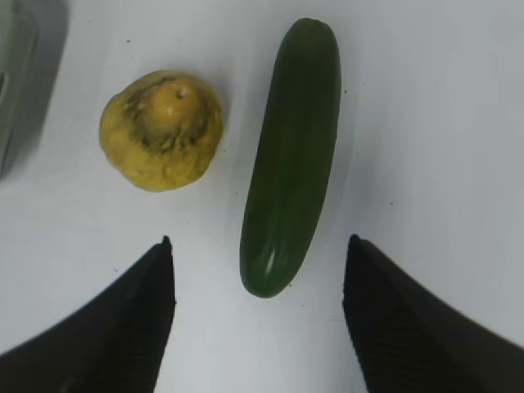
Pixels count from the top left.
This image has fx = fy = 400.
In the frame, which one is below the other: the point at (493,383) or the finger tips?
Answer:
the point at (493,383)
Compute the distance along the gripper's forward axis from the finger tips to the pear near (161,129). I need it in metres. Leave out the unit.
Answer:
0.098
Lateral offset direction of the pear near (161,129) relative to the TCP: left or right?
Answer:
left
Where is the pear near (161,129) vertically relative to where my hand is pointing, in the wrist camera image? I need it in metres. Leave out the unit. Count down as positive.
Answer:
-0.013
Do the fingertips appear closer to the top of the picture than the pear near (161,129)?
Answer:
no
